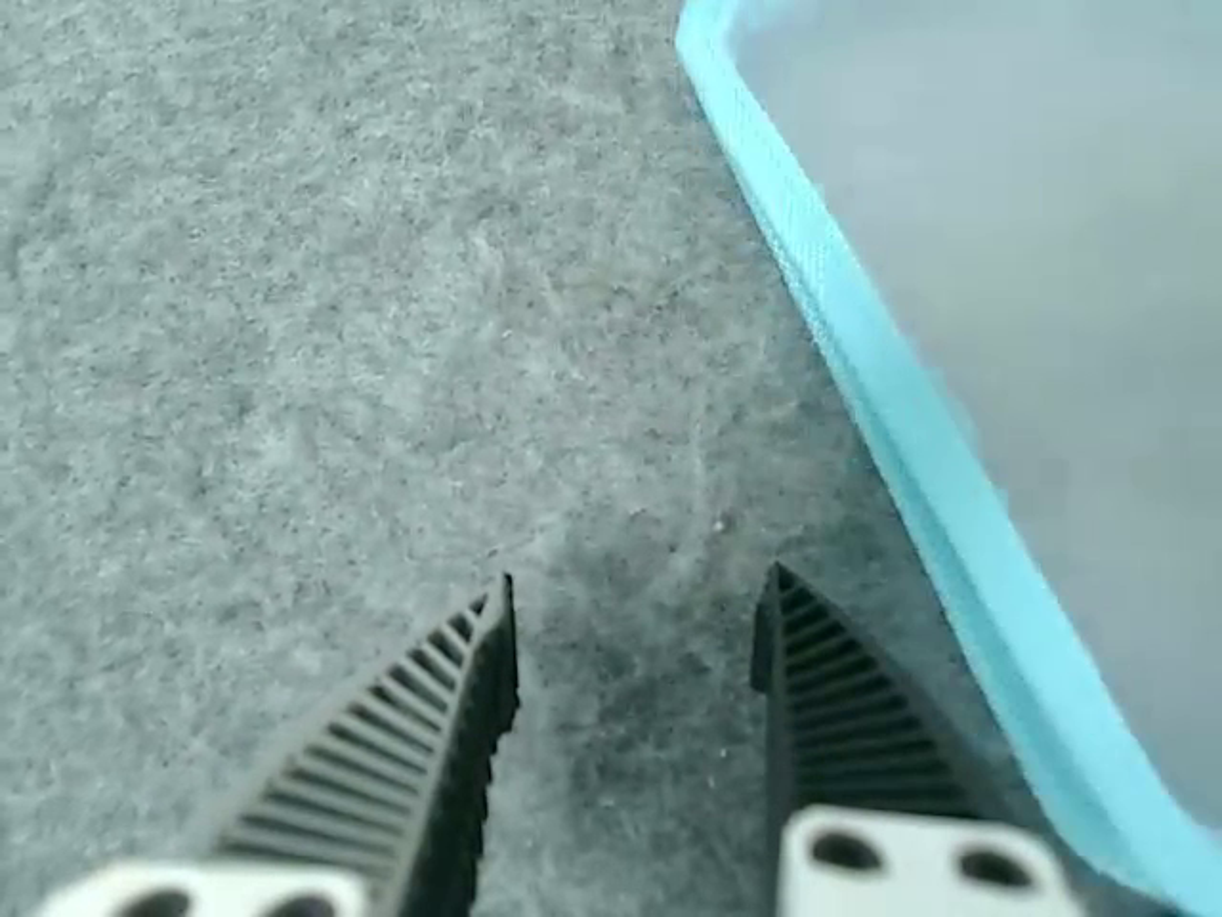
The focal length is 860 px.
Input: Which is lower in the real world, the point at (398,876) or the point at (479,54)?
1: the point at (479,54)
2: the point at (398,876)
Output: 1
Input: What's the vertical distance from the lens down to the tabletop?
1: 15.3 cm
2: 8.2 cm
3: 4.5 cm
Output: 1
